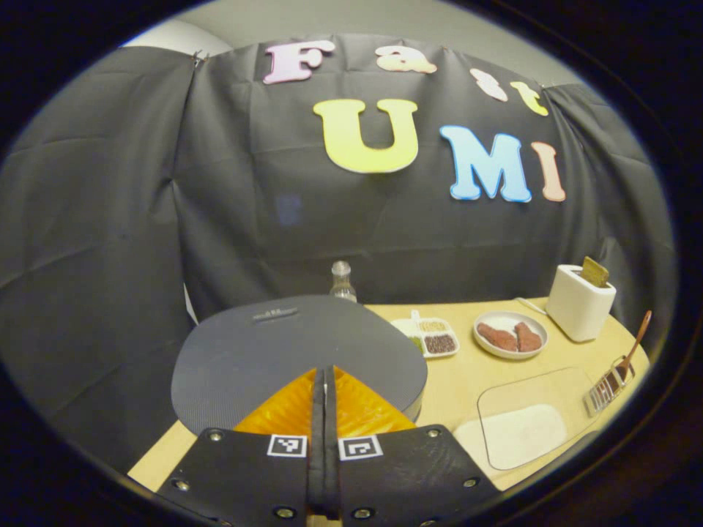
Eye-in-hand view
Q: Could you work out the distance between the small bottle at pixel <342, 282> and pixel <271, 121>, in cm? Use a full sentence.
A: Measured point to point, the small bottle at pixel <342, 282> and pixel <271, 121> are 64.6 centimetres apart.
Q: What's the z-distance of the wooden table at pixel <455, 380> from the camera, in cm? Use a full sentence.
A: The estimated depth of the wooden table at pixel <455, 380> from the camera is 35.3 centimetres.
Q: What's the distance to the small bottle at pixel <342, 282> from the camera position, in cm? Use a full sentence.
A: The small bottle at pixel <342, 282> appears at a camera distance of 50.5 centimetres.
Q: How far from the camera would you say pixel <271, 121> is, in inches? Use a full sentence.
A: The z-distance from the camera to pixel <271, 121> is 24.1 inches.
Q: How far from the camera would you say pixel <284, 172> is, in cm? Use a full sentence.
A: Pixel <284, 172> sits 65.8 centimetres from the camera.
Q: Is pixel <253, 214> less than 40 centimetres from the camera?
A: No.
